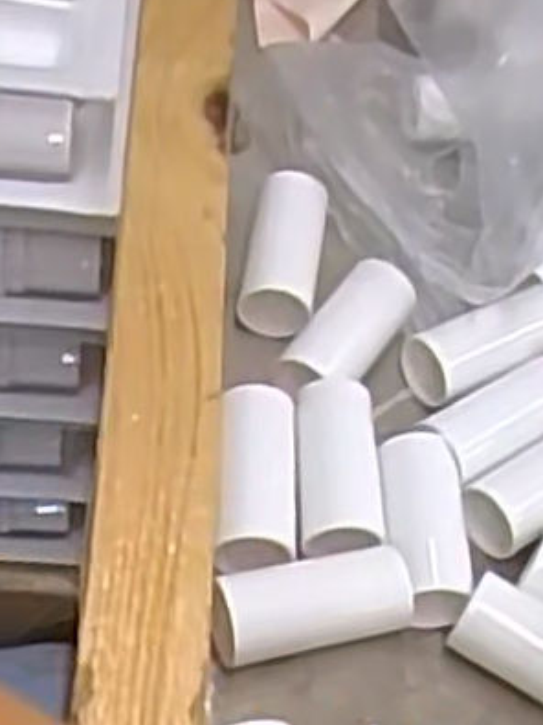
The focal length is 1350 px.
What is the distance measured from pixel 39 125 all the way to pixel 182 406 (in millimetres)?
97

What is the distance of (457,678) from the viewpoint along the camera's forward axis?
32.6 cm

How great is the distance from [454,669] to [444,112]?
0.592 ft

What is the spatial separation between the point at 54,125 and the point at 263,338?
0.082 metres

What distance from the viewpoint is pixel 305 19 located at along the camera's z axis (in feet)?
1.484

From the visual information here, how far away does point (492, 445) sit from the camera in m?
0.350

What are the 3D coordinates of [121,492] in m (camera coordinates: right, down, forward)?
(-0.035, 0.030, 0.312)

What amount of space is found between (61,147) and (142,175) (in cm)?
2.3

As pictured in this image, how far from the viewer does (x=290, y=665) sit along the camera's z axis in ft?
1.033

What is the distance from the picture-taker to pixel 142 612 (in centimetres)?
29.3

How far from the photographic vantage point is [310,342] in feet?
1.186

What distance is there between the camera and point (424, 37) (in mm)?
438

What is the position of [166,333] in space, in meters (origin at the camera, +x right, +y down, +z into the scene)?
(-0.027, -0.007, 0.346)

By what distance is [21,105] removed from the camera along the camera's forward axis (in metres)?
0.371

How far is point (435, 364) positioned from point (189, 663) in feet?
0.383

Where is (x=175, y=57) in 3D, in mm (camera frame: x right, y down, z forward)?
(-29, -90, 406)

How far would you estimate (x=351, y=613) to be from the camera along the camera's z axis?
317mm

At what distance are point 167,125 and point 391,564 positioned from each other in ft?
0.489
